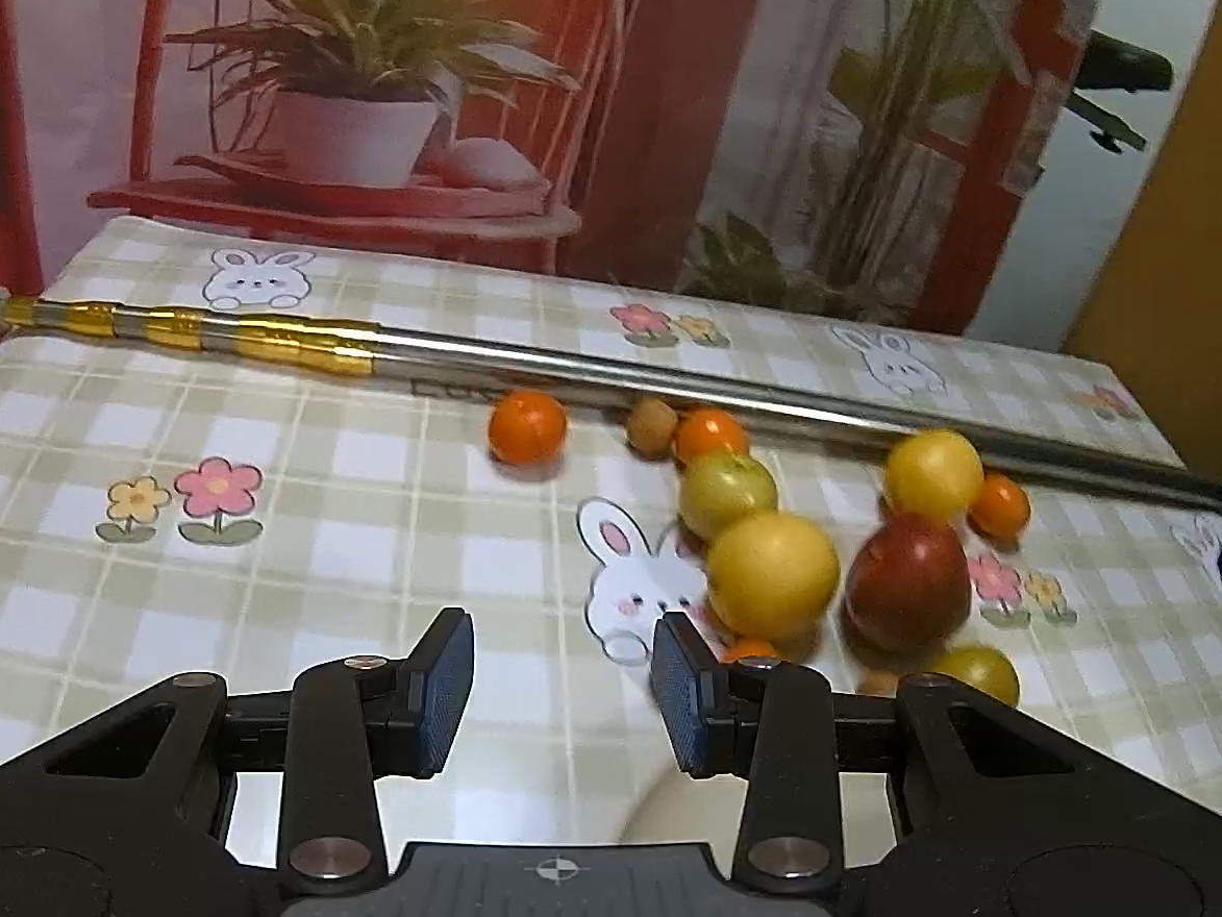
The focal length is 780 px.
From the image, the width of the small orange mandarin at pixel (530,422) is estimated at 1.5 inches.
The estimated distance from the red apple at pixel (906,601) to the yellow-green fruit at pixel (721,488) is 3.9 inches.
